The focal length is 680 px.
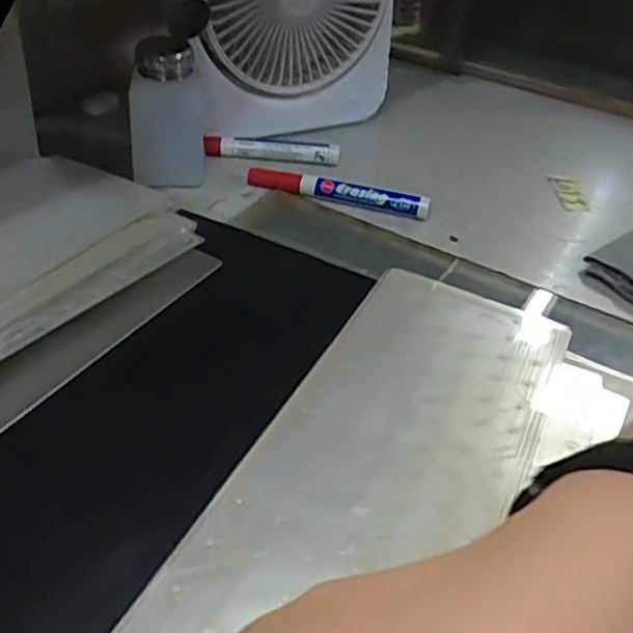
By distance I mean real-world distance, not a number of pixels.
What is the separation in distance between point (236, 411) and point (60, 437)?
177 millimetres

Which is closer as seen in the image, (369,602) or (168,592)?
(369,602)

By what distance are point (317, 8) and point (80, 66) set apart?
0.245m

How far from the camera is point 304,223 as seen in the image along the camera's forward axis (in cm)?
49.5

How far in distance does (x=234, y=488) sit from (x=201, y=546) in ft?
0.096

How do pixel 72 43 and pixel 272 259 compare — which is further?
pixel 72 43

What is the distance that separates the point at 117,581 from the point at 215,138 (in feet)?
1.949

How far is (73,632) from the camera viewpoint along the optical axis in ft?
2.774

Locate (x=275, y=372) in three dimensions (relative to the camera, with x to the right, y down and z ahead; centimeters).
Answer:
(-3.3, 4.4, 55.1)

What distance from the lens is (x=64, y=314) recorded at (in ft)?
1.166

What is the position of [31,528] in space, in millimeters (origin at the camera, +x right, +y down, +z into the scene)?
(-358, 266, 857)

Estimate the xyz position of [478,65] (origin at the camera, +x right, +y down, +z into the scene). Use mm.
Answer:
(194, -299, 802)

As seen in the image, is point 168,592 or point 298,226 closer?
point 168,592

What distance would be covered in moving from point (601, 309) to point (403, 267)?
5.03 inches

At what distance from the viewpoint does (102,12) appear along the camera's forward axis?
59.7cm

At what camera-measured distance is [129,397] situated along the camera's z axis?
0.613 meters

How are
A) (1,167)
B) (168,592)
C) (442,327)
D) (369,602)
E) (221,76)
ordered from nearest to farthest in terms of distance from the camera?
1. (369,602)
2. (168,592)
3. (442,327)
4. (1,167)
5. (221,76)

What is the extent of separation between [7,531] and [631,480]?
2.736 ft

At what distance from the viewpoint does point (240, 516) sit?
0.292 metres

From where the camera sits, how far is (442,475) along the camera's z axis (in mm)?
321

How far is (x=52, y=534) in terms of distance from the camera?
2.832 ft

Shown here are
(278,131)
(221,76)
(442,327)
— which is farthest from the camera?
(278,131)

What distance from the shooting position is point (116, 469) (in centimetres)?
63.9
